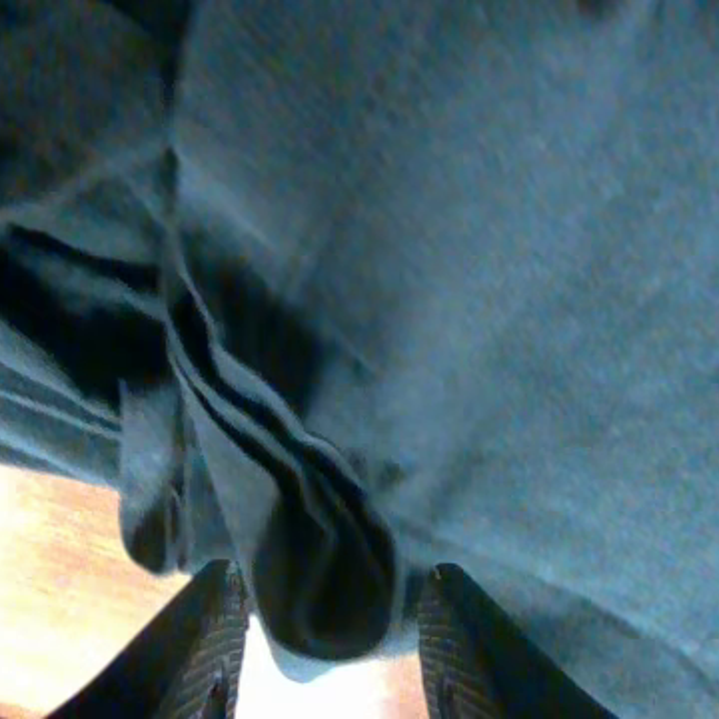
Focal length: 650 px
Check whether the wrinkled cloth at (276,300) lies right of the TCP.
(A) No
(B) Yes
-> (A)
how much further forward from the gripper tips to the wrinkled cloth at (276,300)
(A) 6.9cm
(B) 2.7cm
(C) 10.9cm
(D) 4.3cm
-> (D)
